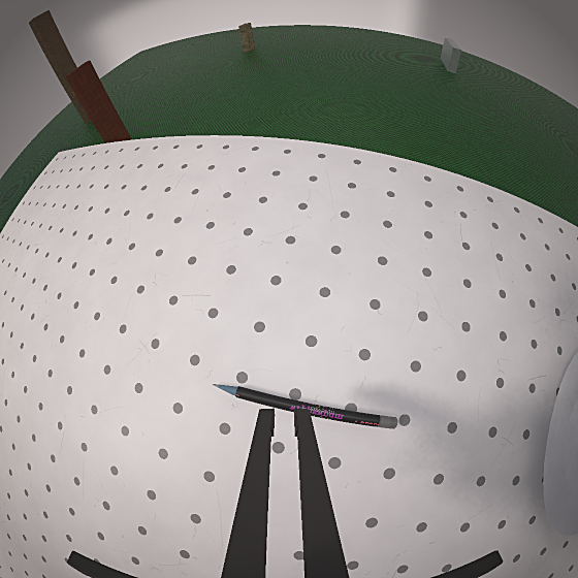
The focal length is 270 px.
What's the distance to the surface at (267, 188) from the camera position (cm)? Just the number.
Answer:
25.7
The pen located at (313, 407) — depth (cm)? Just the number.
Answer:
16.4
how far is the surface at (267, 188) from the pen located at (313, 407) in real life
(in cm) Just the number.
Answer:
20.2
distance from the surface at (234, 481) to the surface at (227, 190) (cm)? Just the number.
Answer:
25.8
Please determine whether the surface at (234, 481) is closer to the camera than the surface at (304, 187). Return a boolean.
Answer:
True
